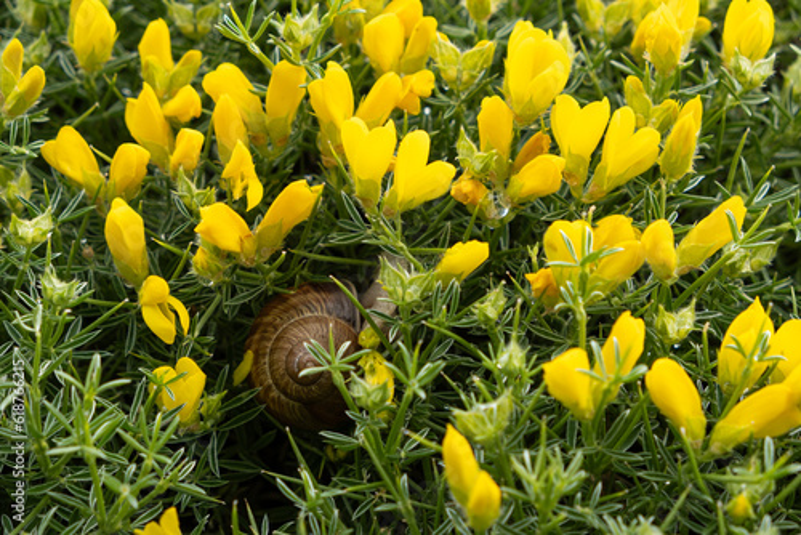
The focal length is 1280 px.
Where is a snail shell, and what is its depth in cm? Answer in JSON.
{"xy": [295, 358], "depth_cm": 24.8}
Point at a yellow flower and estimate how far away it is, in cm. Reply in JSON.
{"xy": [534, 71], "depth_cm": 24.8}
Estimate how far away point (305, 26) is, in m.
0.247
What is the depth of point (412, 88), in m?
0.255
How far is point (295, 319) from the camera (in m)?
0.252
